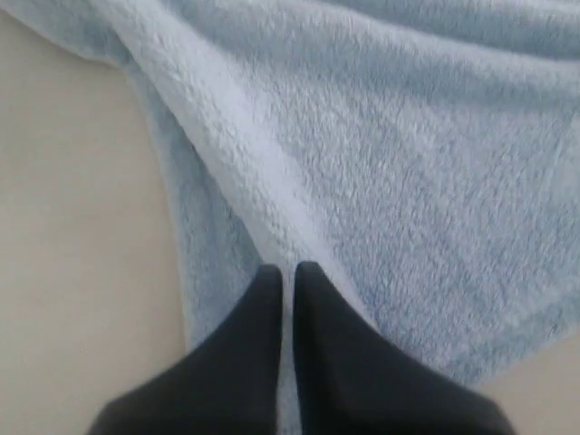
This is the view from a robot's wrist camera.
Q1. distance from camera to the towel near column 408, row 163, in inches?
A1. 8.9 inches

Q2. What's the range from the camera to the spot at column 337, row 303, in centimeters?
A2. 9.3 centimeters

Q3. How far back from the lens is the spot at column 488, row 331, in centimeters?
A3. 22.0 centimeters

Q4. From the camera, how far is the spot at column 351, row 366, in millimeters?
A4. 68 millimeters

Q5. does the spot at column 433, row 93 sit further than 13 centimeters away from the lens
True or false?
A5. True

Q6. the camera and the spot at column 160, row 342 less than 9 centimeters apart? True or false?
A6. False

